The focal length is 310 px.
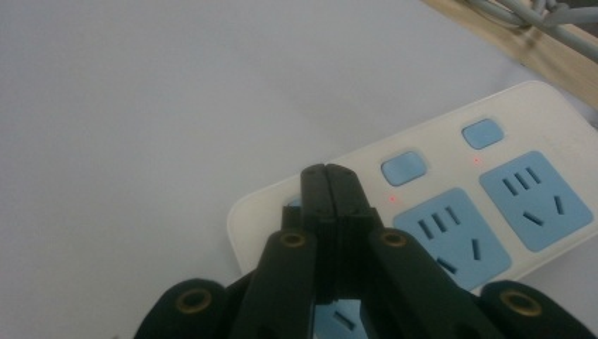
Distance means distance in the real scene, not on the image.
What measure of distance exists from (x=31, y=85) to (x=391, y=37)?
0.215 metres

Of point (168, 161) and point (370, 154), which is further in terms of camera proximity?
point (168, 161)

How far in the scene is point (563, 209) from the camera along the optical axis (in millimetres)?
122

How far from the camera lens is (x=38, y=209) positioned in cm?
14.3

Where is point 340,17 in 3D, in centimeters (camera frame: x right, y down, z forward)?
(2.8, -10.1, 20.4)

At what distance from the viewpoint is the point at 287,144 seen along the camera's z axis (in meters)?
0.164

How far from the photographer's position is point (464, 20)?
24.2 cm

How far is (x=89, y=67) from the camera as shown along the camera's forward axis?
17.7cm

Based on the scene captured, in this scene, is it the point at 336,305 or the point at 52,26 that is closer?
the point at 336,305

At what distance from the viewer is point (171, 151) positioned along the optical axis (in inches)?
6.25

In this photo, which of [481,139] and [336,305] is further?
[481,139]

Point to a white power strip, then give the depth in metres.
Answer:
(543,117), 0.140 metres

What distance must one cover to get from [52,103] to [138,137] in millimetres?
54

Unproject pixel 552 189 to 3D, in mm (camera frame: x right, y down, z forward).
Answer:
(104, 9, 125)

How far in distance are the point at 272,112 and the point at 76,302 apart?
12.6cm

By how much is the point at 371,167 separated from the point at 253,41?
0.388 feet

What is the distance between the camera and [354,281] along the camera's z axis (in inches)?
3.14

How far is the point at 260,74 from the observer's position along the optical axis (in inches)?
7.15
